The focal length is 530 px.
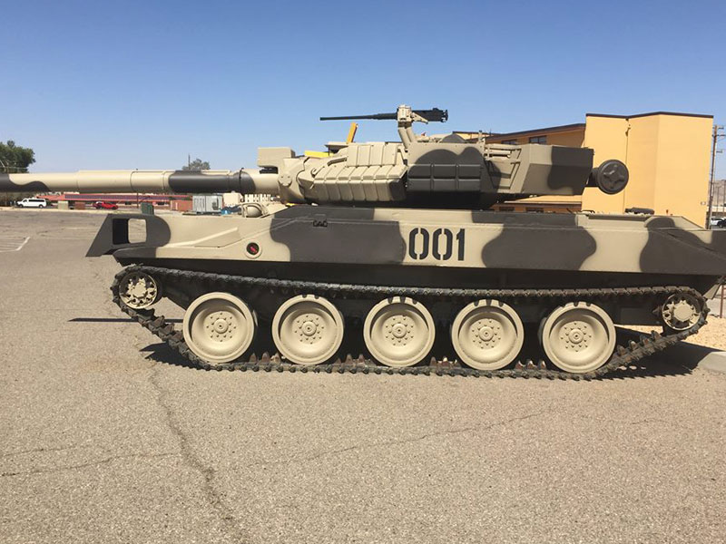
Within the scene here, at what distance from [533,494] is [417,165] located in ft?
12.2

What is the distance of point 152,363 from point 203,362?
72 cm

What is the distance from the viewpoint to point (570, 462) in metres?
3.97

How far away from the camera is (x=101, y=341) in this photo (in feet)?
24.5

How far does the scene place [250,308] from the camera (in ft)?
21.0

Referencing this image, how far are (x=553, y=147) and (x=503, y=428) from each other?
3.38 meters

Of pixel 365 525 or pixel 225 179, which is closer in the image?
pixel 365 525

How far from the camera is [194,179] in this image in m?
7.71

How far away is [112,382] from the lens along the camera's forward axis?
564 cm

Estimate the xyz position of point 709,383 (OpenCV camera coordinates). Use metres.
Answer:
(3.93, 1.27, 6.03)

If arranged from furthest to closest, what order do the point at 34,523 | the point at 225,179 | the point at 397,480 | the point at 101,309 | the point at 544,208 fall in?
the point at 544,208 → the point at 101,309 → the point at 225,179 → the point at 397,480 → the point at 34,523

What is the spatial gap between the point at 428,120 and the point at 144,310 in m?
5.10

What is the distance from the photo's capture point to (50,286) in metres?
12.4

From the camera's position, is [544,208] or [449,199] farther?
[544,208]

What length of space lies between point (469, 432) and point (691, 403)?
99.8 inches

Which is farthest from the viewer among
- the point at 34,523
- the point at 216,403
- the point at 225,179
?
the point at 225,179

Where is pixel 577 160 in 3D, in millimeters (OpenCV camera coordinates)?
(2539, -1326, 6277)

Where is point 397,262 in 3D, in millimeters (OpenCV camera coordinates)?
(394, -107, 5977)

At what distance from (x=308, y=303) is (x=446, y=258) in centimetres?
172

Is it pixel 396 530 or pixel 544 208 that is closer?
pixel 396 530

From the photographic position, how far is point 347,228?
599 centimetres

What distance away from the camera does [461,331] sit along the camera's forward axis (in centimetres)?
623

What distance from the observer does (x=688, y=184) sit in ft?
80.0
